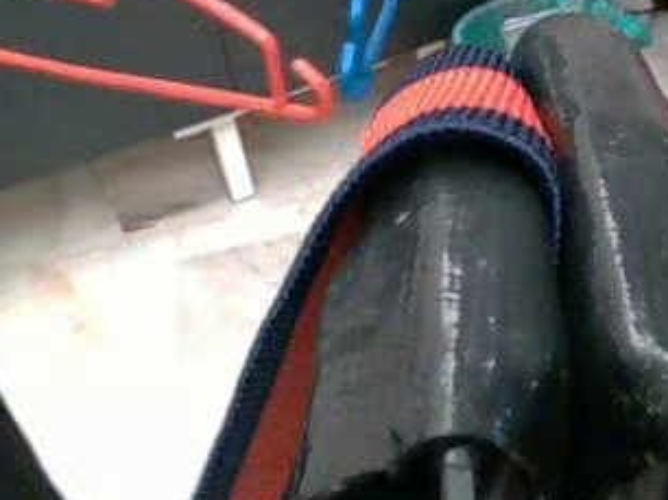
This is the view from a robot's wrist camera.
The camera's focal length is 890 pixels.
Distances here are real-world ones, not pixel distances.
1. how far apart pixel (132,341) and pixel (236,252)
21.6 cm.
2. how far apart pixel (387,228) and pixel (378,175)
0.6 cm.
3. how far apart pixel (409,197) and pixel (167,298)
132.8 cm.
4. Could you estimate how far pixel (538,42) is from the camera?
8.5 cm.
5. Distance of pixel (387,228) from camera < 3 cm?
No.
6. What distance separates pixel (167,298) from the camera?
136.6 cm.
